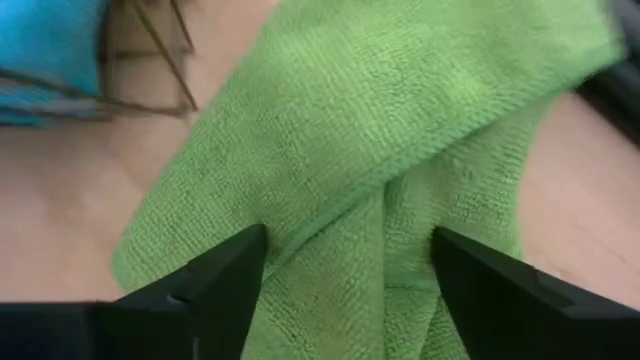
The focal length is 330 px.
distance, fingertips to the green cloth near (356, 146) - 31mm
